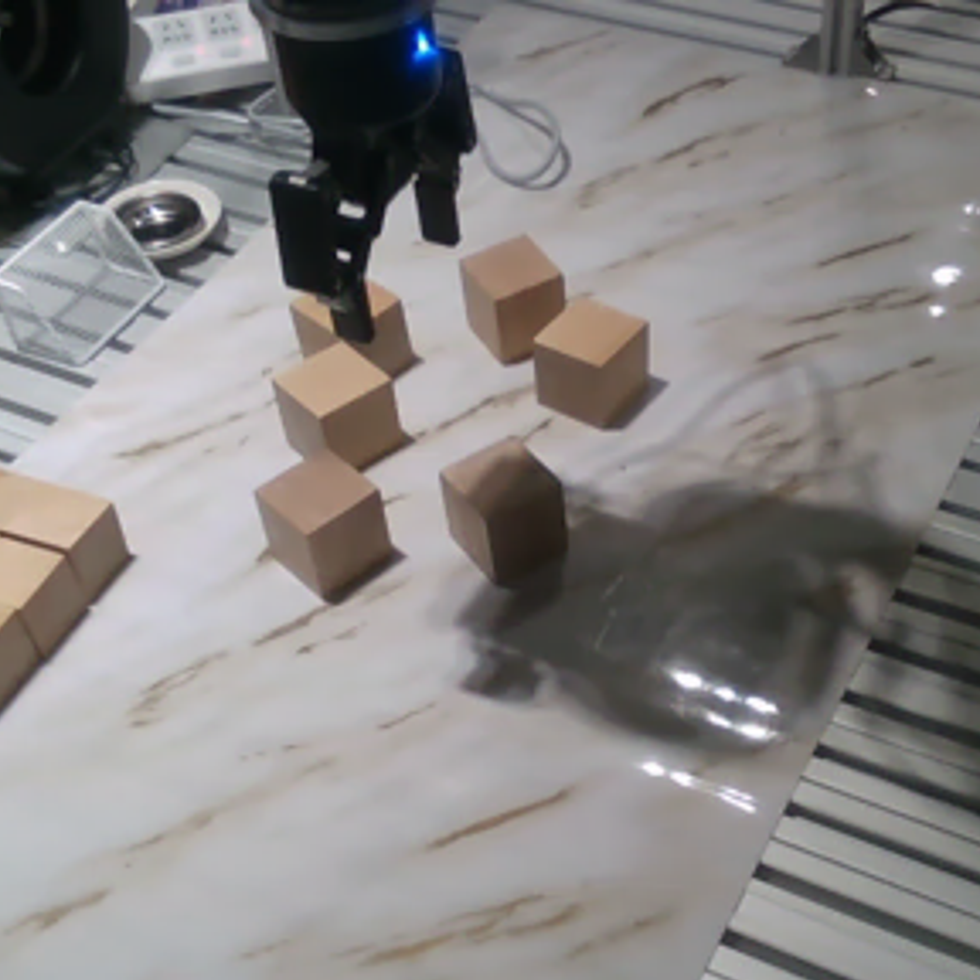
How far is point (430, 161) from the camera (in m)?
0.804
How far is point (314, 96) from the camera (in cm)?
72.5
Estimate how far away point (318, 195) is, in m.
0.727
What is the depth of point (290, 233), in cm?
74.6
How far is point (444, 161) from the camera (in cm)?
81.2
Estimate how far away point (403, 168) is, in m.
0.789
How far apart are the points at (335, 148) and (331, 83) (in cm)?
3.3
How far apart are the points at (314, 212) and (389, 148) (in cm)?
5.9
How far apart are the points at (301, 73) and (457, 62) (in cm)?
10.9
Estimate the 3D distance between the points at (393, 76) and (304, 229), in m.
0.082
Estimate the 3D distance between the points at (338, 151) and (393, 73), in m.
0.048
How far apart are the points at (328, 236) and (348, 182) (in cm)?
3.0
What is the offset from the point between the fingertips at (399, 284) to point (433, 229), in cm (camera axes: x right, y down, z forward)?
1.6, -3.4, 2.1
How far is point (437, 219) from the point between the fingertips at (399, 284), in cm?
4.5
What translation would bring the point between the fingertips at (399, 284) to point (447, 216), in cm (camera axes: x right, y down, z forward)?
2.5, -3.9, 0.9
